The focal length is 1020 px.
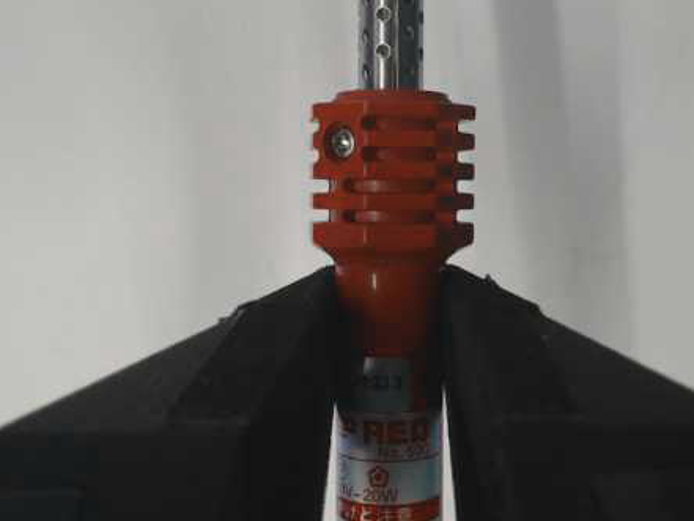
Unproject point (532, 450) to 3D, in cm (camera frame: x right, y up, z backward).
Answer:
(1.4, -1.5, -7.9)

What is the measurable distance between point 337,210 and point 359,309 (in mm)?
15

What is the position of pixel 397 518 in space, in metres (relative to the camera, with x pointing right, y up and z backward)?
(0.007, -0.038, -0.149)

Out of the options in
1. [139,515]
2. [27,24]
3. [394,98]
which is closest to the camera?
[139,515]

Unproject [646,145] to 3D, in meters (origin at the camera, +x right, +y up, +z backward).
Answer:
(0.063, 0.024, -0.211)

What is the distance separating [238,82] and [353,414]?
8.1cm

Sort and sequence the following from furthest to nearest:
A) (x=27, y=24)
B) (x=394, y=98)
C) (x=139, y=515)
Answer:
1. (x=27, y=24)
2. (x=394, y=98)
3. (x=139, y=515)

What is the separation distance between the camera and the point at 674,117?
0.21 metres

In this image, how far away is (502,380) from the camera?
3.87 inches

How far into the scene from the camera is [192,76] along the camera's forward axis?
20.2cm

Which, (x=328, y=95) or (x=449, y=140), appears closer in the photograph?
(x=449, y=140)

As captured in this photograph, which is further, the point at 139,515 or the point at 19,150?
the point at 19,150

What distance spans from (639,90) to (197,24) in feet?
0.29

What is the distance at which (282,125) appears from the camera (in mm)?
205

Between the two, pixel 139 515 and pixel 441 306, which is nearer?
pixel 139 515

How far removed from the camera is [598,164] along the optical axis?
21.2 cm

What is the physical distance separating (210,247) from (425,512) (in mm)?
84

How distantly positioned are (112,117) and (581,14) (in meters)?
0.10

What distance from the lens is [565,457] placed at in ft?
0.26

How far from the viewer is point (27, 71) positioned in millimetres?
200

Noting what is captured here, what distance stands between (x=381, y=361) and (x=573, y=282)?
84 millimetres

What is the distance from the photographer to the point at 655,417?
0.08 m

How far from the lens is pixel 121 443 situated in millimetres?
79
